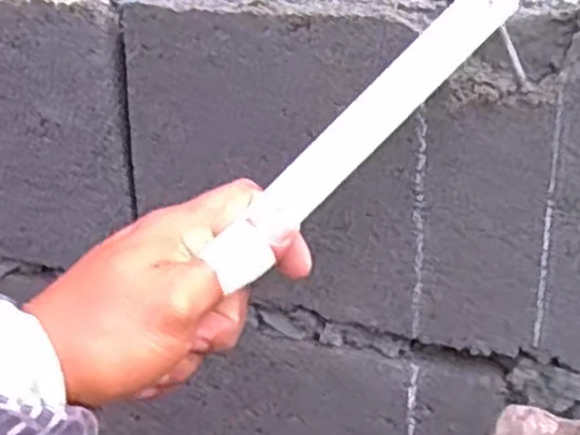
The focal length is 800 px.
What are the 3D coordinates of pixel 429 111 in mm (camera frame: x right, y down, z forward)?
(69, -54, 399)

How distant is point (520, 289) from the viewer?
1.405 feet

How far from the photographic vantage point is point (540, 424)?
32.2 centimetres

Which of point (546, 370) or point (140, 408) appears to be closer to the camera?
point (546, 370)

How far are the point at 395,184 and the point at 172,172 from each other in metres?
0.136

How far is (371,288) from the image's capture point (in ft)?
1.509

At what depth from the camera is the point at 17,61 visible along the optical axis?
0.479 metres

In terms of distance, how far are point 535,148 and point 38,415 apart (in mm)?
252

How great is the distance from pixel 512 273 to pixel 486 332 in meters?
0.041

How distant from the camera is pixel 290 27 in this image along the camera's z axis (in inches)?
15.90

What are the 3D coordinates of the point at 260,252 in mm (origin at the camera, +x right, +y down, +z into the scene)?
(-13, 14, 339)

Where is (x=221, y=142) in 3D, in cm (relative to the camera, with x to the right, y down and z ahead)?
(-3.9, -4.3, 45.0)

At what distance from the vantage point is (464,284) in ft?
1.444

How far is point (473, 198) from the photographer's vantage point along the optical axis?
1.358 ft

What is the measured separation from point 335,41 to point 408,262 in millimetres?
128

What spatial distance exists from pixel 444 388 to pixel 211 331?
0.178 m

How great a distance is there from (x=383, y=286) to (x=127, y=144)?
0.569 ft

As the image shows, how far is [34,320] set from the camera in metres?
0.319

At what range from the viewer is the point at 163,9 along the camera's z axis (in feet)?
1.399
